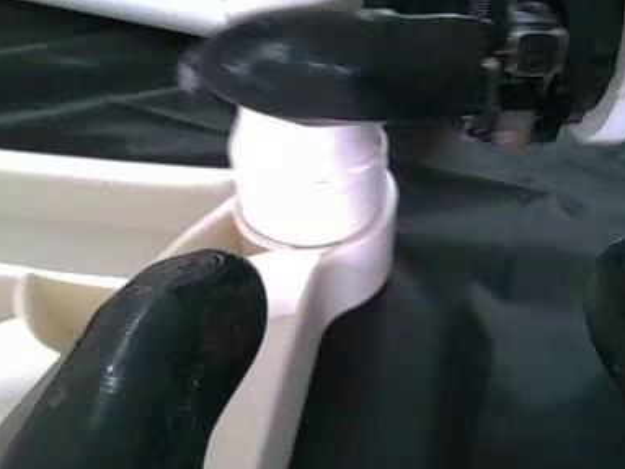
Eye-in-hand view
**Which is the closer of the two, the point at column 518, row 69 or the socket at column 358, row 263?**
The point at column 518, row 69

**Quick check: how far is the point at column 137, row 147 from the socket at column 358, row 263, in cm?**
16.6 centimeters

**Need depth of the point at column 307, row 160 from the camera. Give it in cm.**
20.0 centimeters

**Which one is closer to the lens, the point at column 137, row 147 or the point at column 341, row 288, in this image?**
The point at column 341, row 288

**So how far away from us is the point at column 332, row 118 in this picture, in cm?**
16.0 centimeters

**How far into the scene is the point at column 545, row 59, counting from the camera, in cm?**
14.7 centimeters

